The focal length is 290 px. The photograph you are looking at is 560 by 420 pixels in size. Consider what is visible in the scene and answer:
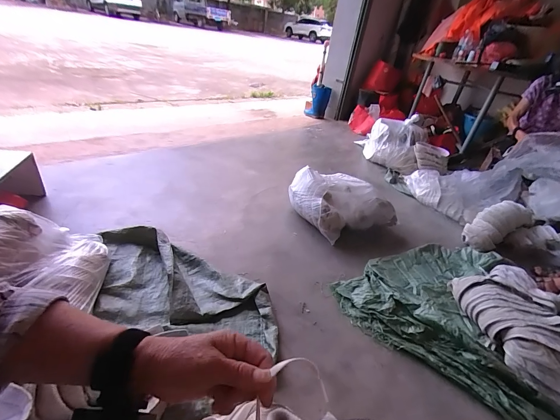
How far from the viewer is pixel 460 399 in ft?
2.791

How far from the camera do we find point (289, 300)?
1.069m

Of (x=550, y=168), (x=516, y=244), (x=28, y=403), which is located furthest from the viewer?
(x=516, y=244)

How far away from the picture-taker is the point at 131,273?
1.023 m

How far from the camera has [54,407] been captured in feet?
1.969

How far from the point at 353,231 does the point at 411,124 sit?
4.806 feet

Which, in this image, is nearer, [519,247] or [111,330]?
[111,330]

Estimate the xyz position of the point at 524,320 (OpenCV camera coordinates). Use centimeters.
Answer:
(79.6, 36.0, 95.1)

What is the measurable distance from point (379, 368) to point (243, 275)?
548 mm

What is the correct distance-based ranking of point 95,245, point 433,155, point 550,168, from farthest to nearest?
point 433,155, point 550,168, point 95,245

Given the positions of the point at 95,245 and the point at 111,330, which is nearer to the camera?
the point at 111,330

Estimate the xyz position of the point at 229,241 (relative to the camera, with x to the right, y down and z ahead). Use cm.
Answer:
(-22.5, 14.1, 131.3)

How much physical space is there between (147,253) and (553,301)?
156.0 centimetres

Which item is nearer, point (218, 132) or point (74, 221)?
point (74, 221)

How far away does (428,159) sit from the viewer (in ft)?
6.986

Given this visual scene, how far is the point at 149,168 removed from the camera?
1.710m

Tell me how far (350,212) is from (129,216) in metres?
1.035

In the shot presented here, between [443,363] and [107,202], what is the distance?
59.42 inches

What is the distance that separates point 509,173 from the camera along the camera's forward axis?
1.823 m

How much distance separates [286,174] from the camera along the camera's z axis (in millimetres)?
1988

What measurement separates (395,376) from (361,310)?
230 millimetres

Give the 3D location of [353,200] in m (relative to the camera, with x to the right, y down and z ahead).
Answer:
(0.368, -0.048, 1.472)

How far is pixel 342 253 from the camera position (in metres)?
1.350
